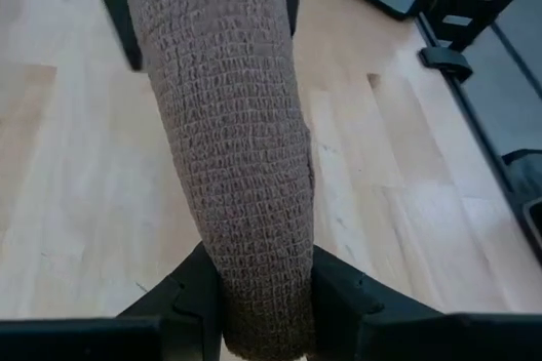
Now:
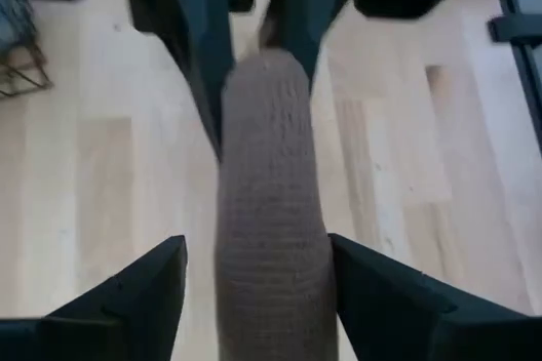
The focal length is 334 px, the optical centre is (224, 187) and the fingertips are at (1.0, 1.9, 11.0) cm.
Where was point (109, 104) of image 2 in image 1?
[36, 52]
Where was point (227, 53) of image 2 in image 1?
out of view
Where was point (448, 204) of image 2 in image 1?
[400, 190]
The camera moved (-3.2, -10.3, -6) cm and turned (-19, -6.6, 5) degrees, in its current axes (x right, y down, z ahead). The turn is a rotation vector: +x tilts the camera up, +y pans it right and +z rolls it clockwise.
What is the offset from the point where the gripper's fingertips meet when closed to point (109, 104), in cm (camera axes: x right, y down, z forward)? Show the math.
Same point in image 1: (36, 52)
Lens distortion: small
Corrected for the turn = (36, 52) rotated by (19, 6.6, -5) degrees = (34, -68)
Shift in y = -68 − 104 = -172 px
Pixels from centre = -68 − 187 = -255 px
Depth = (focal length × move down − pixels from centre × move ahead) / shift = (334 × (-10.3) − (-255) × (-6)) / (-172) = (-3440.2 − 1530) / (-172) = -4970.2 / (-172) = 28.9 cm
Right of the camera = (x − centre x) × depth / focal length = (109 − 224) × 28.9 / 334 = -10.0 cm
Down from the camera = (y − centre y) × depth / focal length = (104 − 187) × 28.9 / 334 = -7.2 cm
Offset = (right, down, depth) − fingertips = (-10.0, -7.2, 28.9) − (1.0, 1.9, 11.0) = (-11.0, -9.1, 17.9) cm
If I closed now, would that point be between the fingertips? no
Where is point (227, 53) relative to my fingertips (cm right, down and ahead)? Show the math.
Same point in image 1: out of view, so can't triangulate
Estimated depth ≈ 9.8 cm
Right of the camera = (x − centre x) × depth / focal length = (227 − 224) × 9.8 / 334 = 0.1 cm
Down from the camera = (y − centre y) × depth / focal length = (53 − 187) × 9.8 / 334 = -3.9 cm
Offset = (right, down, depth) − fingertips = (0.1, -3.9, 9.8) − (1.0, 1.9, 11.0) = (-0.9, -5.8, -1.2) cm
If I closed now, would that point be between the fingertips? no
